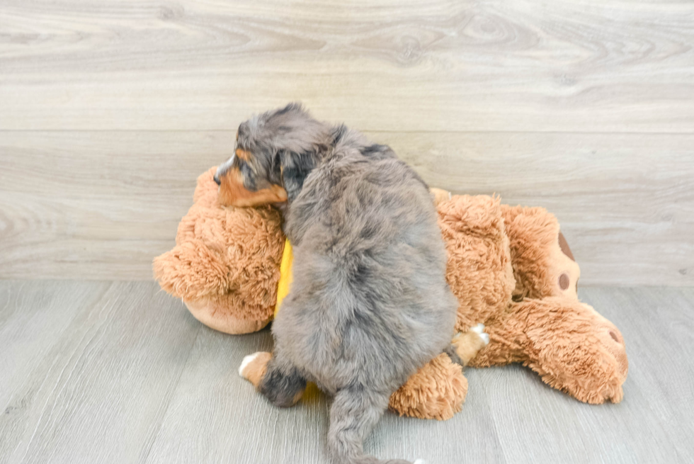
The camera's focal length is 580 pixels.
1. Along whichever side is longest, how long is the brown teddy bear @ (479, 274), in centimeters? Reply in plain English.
Lengthwise, the brown teddy bear @ (479, 274) comes in at around 43.0 centimeters.
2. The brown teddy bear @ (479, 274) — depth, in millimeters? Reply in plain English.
The distance between the lens and the brown teddy bear @ (479, 274) is 535 millimeters.
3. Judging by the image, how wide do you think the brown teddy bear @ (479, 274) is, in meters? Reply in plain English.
The width across the brown teddy bear @ (479, 274) works out to 0.210 meters.
